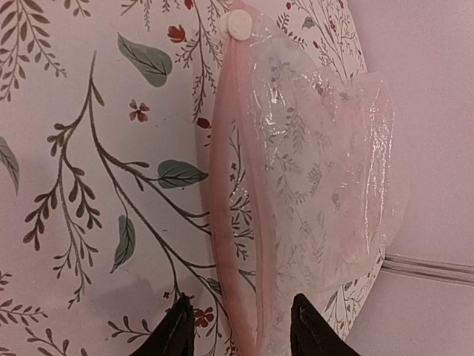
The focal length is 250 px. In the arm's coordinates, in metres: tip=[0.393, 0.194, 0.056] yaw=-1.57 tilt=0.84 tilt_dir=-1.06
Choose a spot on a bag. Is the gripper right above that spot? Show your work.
Bag: at (328, 196)
Spot straight below the gripper: (178, 270)
Error right in the image ≈ 0.170 m
Error up in the image ≈ 0.020 m
Image right, in the arm's axes = (cos(yaw), sin(yaw)) = (cos(-1.57), sin(-1.57)) = (0.001, -1.000)
Image up, in the arm's axes = (-sin(yaw), cos(yaw)) = (1.000, 0.001)
Move = error right × image right + error up × image up = 0.170 × (0.001, -1.000) + 0.020 × (1.000, 0.001) = (0.020, -0.170) m
Goal = tip + move = (0.393, 0.194) + (0.020, -0.170) = (0.413, 0.024) m
Length of the move = √(0.020² + (-0.170)²) = 0.171 m
Lined up (within 0.02 m)? 0.171 ≥ 0.02, so no
